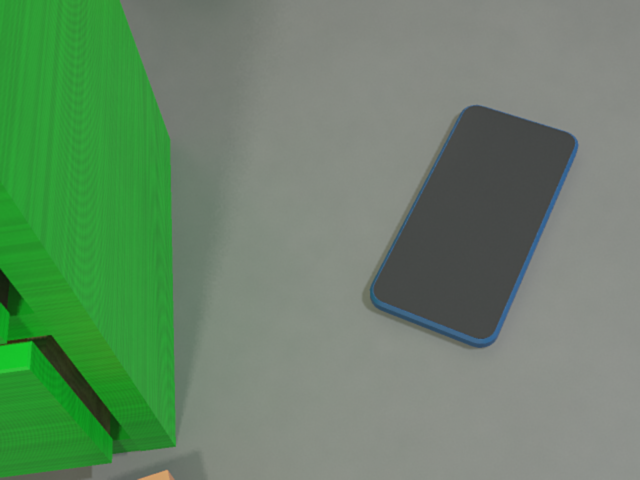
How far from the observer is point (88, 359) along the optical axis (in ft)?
1.199

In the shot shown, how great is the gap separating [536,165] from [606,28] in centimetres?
12.7

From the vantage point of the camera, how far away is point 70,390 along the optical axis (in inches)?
15.24

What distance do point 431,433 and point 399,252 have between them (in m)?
0.102

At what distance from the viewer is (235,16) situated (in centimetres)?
61.8

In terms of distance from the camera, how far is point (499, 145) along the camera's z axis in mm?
530

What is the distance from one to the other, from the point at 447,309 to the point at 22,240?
9.87 inches

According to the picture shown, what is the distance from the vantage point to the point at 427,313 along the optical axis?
0.476 meters

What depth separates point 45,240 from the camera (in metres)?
0.296

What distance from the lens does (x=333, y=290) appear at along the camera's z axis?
19.61 inches

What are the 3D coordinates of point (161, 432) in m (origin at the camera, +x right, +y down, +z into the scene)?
(-0.077, 0.094, 0.440)

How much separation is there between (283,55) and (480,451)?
0.953 ft

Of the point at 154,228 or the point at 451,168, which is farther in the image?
the point at 451,168

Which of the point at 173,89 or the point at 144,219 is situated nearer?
the point at 144,219

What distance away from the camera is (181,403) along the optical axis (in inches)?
18.52

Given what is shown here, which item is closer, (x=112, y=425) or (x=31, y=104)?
(x=31, y=104)

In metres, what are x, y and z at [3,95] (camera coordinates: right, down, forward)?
(-0.096, -0.044, 0.275)
